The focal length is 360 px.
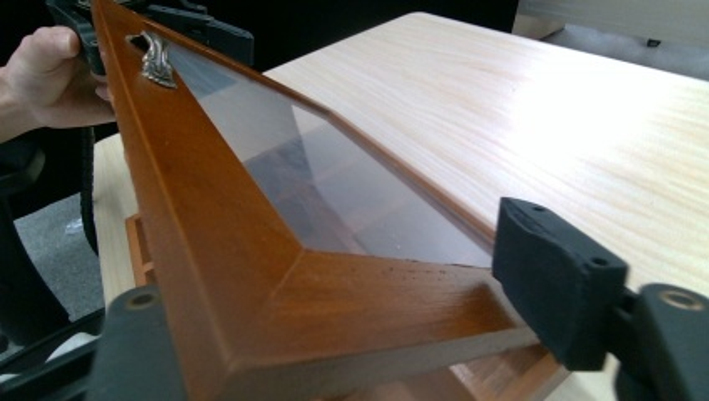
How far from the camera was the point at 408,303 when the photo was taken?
0.235 feet

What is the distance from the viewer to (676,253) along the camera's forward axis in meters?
0.247

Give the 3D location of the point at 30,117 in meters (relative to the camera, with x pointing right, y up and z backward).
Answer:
(-0.286, 0.073, -0.320)

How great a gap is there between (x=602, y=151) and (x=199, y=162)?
36.7 centimetres

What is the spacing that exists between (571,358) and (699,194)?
0.306 meters

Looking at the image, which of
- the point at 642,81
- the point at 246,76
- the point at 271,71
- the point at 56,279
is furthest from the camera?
the point at 56,279

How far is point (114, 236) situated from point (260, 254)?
14.67 inches

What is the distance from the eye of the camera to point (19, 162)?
361 millimetres

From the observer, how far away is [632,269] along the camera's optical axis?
243 mm

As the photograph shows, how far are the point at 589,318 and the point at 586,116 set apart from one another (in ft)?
1.235

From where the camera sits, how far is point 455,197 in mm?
318

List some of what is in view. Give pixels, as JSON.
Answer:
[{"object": "small metal handle", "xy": [156, 59]}]

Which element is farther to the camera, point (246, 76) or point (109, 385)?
point (246, 76)

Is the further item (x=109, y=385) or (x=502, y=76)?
(x=502, y=76)

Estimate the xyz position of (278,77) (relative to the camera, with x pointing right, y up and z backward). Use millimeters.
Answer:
(-118, 192, -570)

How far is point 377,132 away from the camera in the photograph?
1.351 ft

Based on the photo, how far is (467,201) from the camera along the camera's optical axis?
313mm

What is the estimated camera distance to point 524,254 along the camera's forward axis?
0.288 feet
